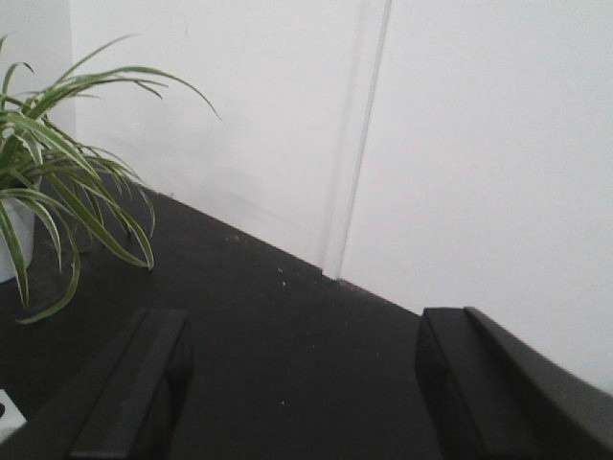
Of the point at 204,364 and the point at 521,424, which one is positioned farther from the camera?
the point at 204,364

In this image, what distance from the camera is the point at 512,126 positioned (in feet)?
1.918

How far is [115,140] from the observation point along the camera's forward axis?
1.052 meters

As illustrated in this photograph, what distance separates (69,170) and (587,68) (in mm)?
658

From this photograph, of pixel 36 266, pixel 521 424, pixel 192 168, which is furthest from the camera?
pixel 192 168

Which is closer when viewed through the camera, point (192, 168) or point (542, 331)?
point (542, 331)

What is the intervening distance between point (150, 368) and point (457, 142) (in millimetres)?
595

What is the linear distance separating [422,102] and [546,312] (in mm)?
318

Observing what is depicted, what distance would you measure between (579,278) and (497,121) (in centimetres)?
21.7

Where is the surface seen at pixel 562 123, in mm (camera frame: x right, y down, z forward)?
(296, -105, 554)

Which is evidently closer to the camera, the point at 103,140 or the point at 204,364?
the point at 204,364

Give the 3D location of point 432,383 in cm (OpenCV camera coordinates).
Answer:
(2.7, 3.7, 10.3)

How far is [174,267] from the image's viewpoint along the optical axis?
2.429ft

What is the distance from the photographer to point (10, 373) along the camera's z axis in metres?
0.503

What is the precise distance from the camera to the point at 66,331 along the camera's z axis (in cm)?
57.6

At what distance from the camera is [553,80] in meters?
0.550

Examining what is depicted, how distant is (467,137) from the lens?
2.029ft

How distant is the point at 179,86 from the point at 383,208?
461 mm

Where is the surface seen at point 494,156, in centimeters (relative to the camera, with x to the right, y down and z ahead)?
(23.8, -7.2, 60.5)

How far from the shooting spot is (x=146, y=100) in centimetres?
96.0

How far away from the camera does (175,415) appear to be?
0.103 meters

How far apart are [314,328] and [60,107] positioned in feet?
2.673

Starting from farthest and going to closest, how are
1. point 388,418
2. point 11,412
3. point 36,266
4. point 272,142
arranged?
point 272,142 > point 36,266 > point 388,418 > point 11,412
